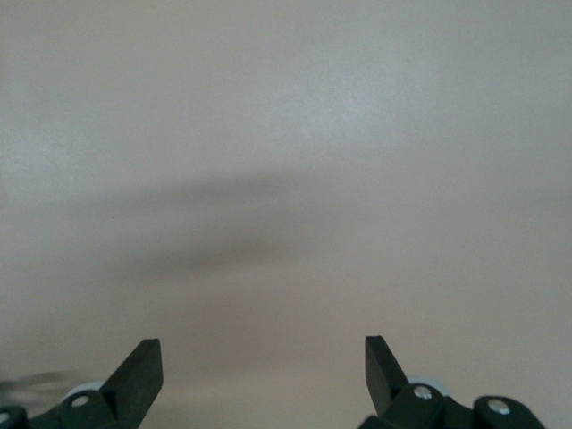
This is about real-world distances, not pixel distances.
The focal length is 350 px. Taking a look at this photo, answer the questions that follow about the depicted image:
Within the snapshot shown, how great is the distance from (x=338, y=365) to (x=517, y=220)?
372 mm

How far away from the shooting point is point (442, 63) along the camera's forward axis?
482 mm

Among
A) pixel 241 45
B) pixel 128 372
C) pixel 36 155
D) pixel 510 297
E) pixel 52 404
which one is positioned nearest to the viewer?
pixel 128 372

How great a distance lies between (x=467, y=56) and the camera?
1.573 ft

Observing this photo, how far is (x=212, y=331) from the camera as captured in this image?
1.888 ft

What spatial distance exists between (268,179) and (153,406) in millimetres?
454

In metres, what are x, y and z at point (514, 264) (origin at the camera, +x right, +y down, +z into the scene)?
(0.360, 0.078, 0.546)

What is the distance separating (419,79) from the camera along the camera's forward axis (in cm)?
48.7

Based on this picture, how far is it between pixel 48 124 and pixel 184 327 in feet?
1.226

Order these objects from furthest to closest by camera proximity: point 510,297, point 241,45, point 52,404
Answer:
point 52,404 → point 510,297 → point 241,45

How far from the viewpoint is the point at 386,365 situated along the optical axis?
12.2cm

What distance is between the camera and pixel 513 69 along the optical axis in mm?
483

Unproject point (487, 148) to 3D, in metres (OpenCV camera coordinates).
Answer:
(0.294, -0.099, 0.507)

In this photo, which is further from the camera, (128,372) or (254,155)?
(254,155)

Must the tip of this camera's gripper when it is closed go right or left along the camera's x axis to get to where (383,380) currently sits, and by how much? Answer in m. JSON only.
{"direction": "right", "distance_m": 0.044}

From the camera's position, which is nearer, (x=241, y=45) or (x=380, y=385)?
(x=380, y=385)

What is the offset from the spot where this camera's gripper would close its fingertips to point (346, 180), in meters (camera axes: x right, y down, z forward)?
(0.098, -0.113, 0.355)

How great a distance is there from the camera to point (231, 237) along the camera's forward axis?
1.771ft

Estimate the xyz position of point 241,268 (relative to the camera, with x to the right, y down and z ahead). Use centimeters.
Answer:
(-7.4, 8.4, 55.1)

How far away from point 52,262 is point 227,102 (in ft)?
1.249

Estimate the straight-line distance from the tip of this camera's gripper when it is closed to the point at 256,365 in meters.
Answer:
0.471

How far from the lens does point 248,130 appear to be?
504mm

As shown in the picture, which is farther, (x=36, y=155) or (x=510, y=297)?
(x=510, y=297)

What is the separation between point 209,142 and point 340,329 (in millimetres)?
364

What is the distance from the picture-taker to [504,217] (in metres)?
0.530

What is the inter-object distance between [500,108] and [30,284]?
2.550 ft

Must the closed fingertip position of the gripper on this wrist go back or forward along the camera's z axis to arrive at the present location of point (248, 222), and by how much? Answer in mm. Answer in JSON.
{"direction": "forward", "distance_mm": 370}
